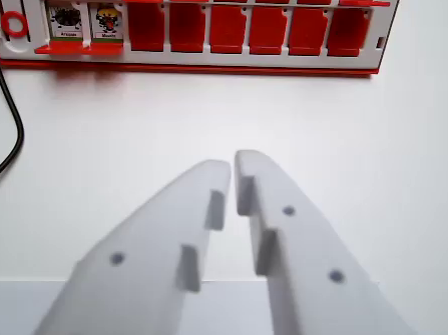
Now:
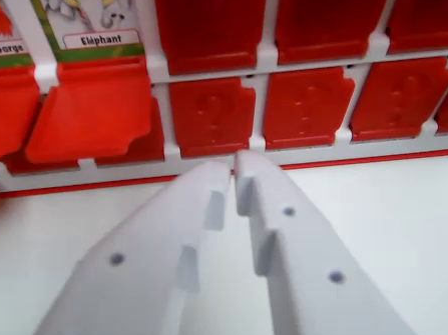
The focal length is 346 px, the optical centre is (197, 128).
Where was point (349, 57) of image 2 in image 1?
[282, 2]
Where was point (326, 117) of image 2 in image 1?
[276, 35]
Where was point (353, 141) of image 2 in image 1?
[289, 53]
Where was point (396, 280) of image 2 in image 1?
[315, 133]
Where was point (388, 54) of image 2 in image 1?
[297, 3]
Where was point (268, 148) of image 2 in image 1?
[250, 52]
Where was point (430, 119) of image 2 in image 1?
[323, 45]
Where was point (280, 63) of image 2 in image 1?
[256, 1]
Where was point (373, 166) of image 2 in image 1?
[303, 79]
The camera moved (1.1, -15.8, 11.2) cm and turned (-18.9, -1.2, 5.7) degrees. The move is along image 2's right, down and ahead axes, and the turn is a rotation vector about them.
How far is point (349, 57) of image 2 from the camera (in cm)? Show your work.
Match in image 1: (282, 2)
Lens distortion: small
Corrected for the turn = (282, 2) rotated by (18.9, 1.2, -5.7) degrees = (286, -163)
Shift in y = -163 - 57 = -220 px
Pixels from centre = -163 - 128 = -291 px
Depth = (focal length * move down - pixels from centre * move ahead) / shift = (346 * (-15.8) - (-291) * 11.2) / (-220) = (-5466.8 - (-3259.2)) / (-220) = -2207.6 / (-220) = 10.0 cm
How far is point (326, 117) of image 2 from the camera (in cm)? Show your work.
Match in image 1: (276, 35)
Lens distortion: small
Corrected for the turn = (276, 35) rotated by (18.9, 1.2, -5.7) degrees = (280, -116)
Shift in y = -116 - 117 = -233 px
Pixels from centre = -116 - 128 = -244 px
Depth = (focal length * move down - pixels from centre * move ahead) / shift = (346 * (-15.8) - (-244) * 11.2) / (-233) = (-5466.8 - (-2732.8)) / (-233) = -2734 / (-233) = 11.7 cm
